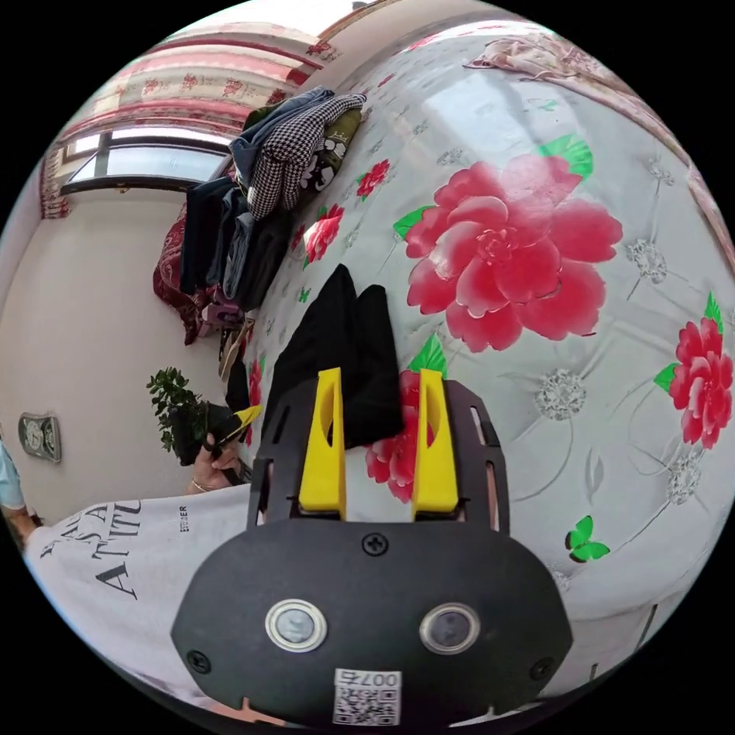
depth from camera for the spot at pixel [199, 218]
43.8 cm, roughly.
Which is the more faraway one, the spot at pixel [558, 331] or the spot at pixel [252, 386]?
The spot at pixel [252, 386] is farther.
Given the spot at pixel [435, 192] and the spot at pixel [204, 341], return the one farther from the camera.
The spot at pixel [204, 341] is deeper.
